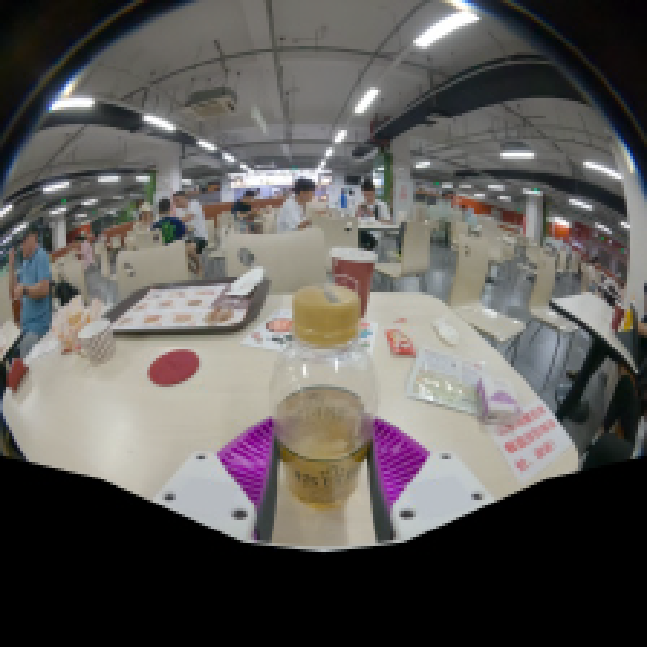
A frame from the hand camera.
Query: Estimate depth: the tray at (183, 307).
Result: 0.515 meters.
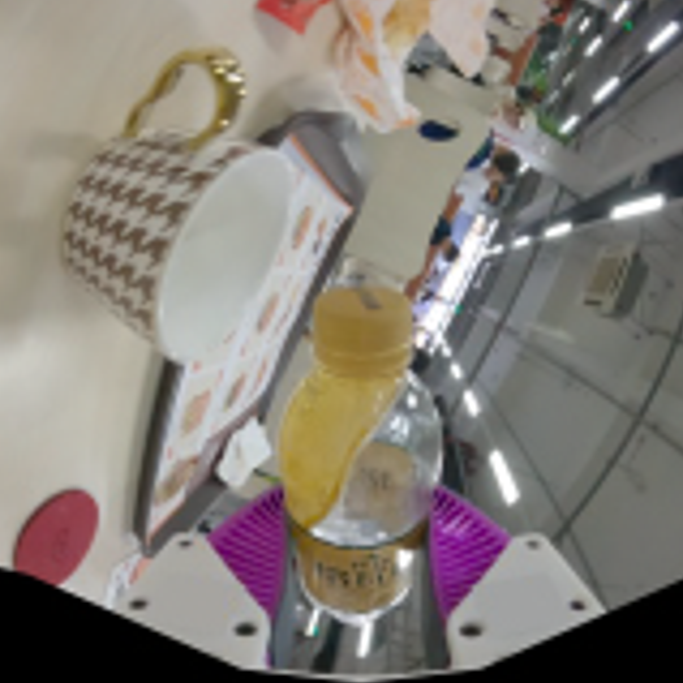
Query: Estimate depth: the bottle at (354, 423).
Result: 0.093 meters.
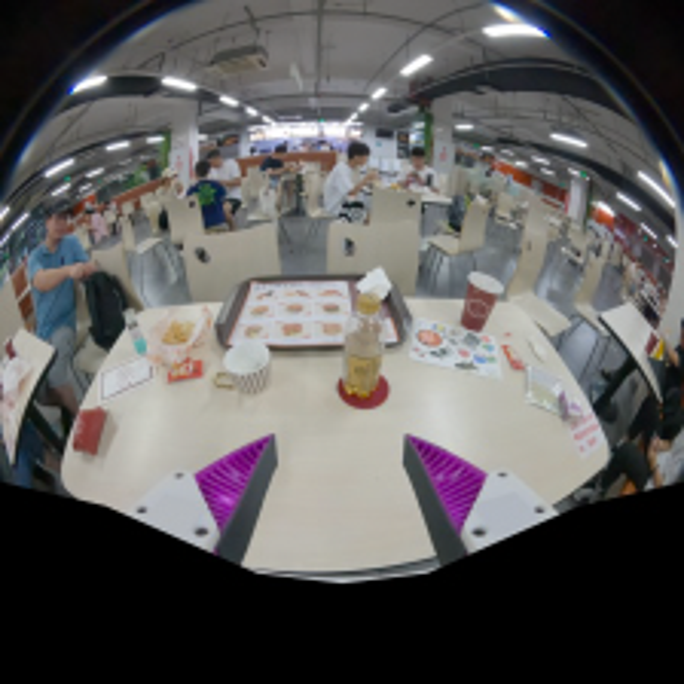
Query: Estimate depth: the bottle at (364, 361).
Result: 0.393 meters.
